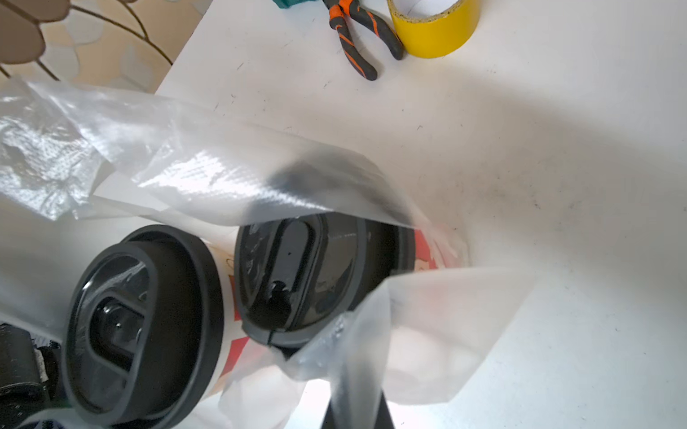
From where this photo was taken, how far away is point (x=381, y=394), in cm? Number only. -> 8.0
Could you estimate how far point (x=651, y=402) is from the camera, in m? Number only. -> 0.203
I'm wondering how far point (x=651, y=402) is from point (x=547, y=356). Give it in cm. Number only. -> 6.4
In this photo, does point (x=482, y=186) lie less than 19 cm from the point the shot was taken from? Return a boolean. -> false
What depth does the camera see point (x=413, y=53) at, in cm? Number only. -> 33.1
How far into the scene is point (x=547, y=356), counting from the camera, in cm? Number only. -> 23.0
